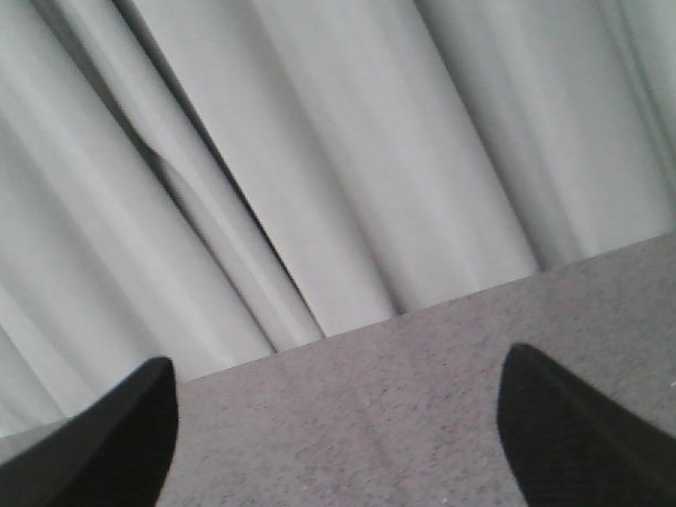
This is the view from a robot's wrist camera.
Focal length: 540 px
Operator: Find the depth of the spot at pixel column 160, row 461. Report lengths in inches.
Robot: approx. 4.0 inches
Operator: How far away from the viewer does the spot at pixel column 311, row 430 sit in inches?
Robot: approx. 21.0 inches
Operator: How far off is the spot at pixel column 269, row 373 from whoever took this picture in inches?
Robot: approx. 26.5 inches
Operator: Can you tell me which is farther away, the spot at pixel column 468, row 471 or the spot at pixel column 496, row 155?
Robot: the spot at pixel column 496, row 155
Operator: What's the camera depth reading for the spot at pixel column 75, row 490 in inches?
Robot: approx. 2.9 inches
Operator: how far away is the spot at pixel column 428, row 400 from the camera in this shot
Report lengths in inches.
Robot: approx. 19.2 inches
